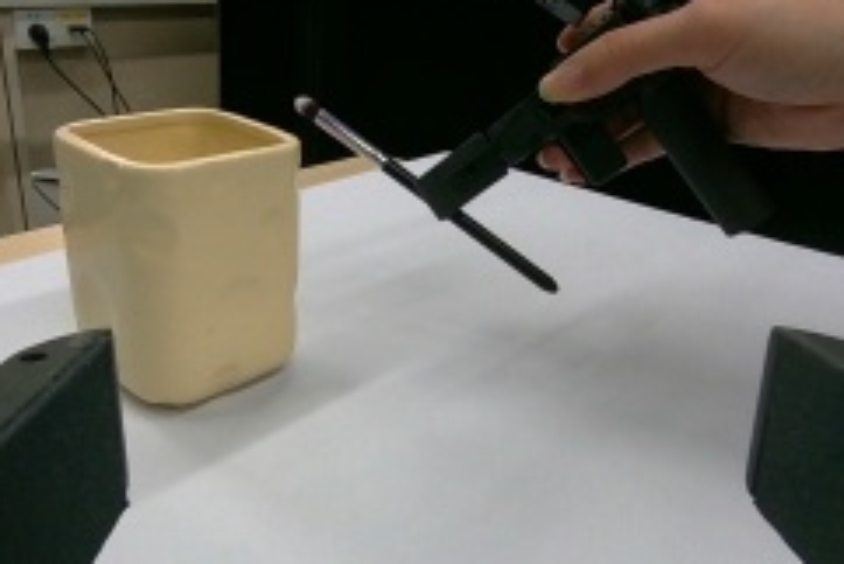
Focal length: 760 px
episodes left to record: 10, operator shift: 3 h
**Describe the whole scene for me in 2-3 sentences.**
A pale yellow, square-ish container stands on a white-covered table, and a hand at the upper right holds a black tool gripping a slim brush. Two dark gripper jaws show at the lower left and right edges. Behind the table there's a dark backdrop, with an outlet and plugged-in cords at the upper left.

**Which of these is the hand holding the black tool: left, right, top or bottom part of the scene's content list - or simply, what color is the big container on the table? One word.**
Yellow

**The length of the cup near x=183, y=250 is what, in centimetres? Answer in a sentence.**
The estimated length of the cup near x=183, y=250 is 13.7 cm.

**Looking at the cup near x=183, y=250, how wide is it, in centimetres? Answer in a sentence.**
The real width of the cup near x=183, y=250 is roughly 9.7 cm.

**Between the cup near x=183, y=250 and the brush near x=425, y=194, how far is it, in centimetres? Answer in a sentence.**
Going straight from the brush near x=425, y=194 to the cup near x=183, y=250 covers 12.3 cm.

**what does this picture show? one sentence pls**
A hand holds a black gripper-like tool with a thin makeup-style brush in its jaws, next to a pale yellow container on a white surface.

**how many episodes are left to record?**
10 episodes

